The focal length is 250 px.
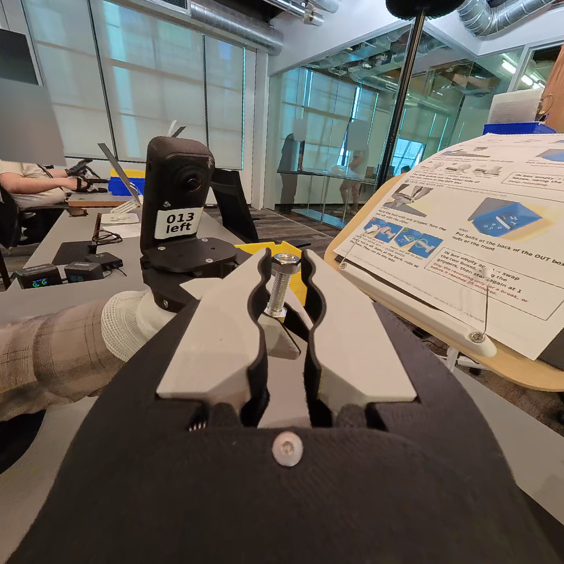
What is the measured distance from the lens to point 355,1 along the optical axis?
2826mm

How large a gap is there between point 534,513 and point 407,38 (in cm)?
487.5

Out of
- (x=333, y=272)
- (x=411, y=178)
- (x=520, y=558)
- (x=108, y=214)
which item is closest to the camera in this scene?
(x=520, y=558)

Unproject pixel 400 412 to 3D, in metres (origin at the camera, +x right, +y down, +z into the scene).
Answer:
(0.029, 0.031, 0.060)

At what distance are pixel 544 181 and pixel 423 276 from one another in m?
0.186

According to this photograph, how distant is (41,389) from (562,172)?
25.37 inches

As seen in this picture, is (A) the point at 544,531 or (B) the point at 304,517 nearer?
(B) the point at 304,517

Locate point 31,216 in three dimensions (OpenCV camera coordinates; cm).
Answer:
(-179.3, -46.9, 181.5)

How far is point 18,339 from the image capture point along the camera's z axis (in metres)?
0.258

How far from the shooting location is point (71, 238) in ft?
3.456

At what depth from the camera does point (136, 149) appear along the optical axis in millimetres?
4326

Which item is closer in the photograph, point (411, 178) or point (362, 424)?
point (362, 424)

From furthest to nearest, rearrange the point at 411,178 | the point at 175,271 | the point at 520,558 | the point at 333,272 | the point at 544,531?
the point at 411,178 > the point at 544,531 > the point at 175,271 > the point at 333,272 > the point at 520,558

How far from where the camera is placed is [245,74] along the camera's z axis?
15.073 feet

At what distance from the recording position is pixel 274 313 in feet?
0.524

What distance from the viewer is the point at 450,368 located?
1.036 ft

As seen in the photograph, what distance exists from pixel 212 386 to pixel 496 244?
0.364m

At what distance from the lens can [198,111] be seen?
4.531 m

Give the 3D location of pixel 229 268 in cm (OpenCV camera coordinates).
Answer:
(-4.3, -1.1, 21.0)

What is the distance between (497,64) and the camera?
9.813 ft

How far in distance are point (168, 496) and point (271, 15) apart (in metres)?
5.910

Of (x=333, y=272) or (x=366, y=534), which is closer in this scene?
(x=366, y=534)

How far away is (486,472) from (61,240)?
4.455ft
